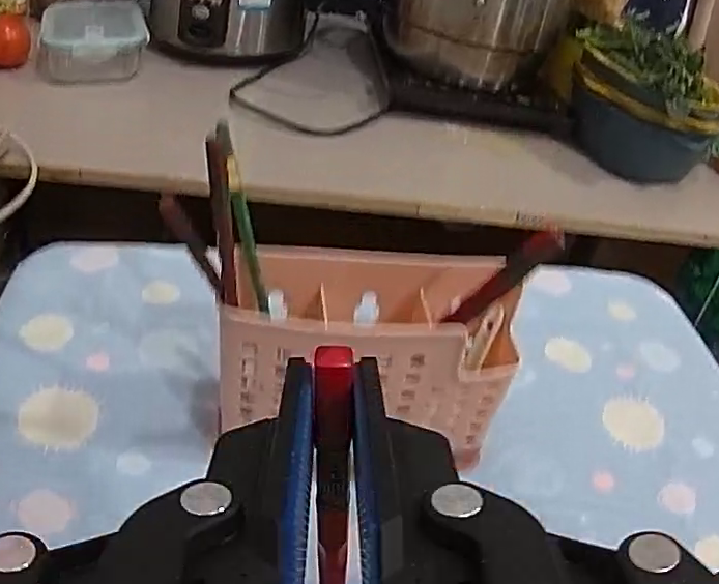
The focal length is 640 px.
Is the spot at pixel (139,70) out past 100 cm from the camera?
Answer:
No.
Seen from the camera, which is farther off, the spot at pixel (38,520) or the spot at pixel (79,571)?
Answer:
The spot at pixel (38,520).
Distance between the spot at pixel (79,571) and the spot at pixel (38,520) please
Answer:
34.8 cm.
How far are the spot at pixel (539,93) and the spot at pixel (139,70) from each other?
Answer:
57.6 cm.
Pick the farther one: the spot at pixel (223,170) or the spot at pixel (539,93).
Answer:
The spot at pixel (539,93).
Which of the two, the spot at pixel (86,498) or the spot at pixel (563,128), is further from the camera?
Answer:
The spot at pixel (563,128).
